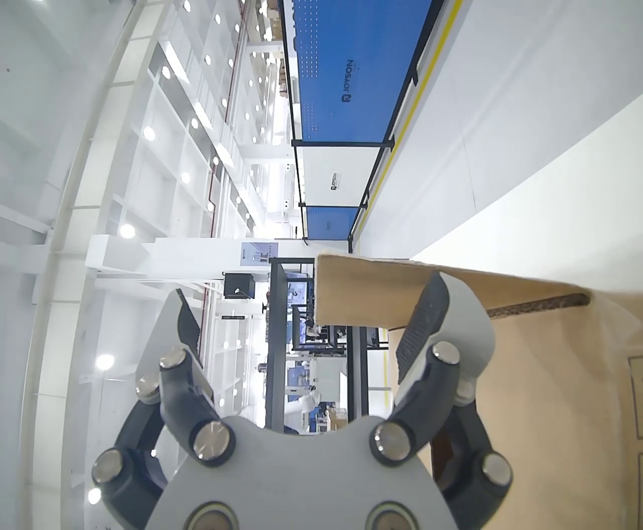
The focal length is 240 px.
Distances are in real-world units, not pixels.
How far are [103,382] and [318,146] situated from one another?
167.89 inches

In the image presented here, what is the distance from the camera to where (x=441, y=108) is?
1.648 meters

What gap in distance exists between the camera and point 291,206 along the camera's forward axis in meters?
5.805

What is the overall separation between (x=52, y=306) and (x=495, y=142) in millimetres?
4802

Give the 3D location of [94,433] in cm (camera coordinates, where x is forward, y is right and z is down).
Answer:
(309.4, -299.4, 219.3)

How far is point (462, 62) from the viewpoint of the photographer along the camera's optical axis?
4.501ft

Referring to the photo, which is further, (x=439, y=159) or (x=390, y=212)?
(x=390, y=212)

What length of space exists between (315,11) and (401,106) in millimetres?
1169

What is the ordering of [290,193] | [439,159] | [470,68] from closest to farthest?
1. [470,68]
2. [439,159]
3. [290,193]

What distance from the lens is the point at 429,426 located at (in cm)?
6.3

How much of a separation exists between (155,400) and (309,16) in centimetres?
239.4

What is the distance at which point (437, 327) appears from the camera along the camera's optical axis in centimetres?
7.9

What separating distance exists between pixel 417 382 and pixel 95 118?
469.1 centimetres

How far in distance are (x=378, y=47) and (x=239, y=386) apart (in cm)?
647.3

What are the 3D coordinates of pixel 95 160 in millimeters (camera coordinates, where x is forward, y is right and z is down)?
(2982, -2890, -1440)

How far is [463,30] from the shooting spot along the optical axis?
132.3 centimetres

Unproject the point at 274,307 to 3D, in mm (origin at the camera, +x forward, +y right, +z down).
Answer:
(922, -158, 149)

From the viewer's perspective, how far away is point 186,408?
0.220ft

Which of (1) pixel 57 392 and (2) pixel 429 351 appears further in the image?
(1) pixel 57 392

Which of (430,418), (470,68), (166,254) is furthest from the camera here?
(166,254)

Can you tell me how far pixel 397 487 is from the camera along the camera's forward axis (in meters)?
0.051

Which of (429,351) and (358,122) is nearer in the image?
(429,351)

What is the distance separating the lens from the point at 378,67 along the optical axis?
1923 millimetres
